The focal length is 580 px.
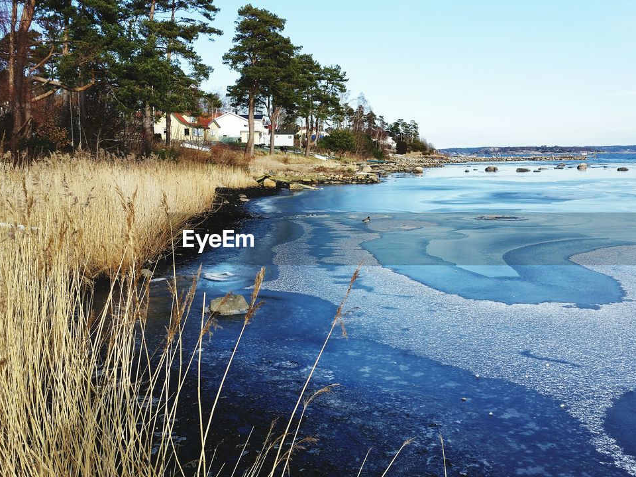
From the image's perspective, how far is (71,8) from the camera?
20.8 meters

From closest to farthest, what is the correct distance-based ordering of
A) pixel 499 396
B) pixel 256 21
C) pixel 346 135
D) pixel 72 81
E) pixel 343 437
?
pixel 343 437 < pixel 499 396 < pixel 72 81 < pixel 256 21 < pixel 346 135

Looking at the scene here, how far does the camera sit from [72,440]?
2450mm

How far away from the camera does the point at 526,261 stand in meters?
8.85

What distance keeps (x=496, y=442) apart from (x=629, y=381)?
154 cm

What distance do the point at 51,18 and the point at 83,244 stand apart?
1803 centimetres

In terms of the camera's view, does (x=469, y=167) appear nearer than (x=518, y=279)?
No

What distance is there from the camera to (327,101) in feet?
193

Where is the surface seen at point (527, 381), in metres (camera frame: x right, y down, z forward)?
(1.50, 1.03, 4.24)

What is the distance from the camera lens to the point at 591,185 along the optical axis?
95.5 ft

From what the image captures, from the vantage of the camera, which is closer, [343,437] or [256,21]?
[343,437]

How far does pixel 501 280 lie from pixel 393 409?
4249 mm

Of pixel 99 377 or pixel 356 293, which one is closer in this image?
pixel 99 377

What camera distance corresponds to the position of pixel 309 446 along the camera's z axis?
3.25 metres

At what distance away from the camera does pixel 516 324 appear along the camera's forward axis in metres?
5.61

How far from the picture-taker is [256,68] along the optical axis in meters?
40.0

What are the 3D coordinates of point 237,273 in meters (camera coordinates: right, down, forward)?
(-1.11, 0.49, 7.90)

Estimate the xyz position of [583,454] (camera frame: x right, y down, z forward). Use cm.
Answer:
(147, 119, 327)

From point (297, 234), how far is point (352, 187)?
53.3ft

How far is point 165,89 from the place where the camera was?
78.8 ft

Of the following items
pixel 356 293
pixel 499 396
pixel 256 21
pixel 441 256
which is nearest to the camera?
pixel 499 396

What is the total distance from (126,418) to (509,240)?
9728 millimetres

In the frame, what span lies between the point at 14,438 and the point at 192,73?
32380 millimetres
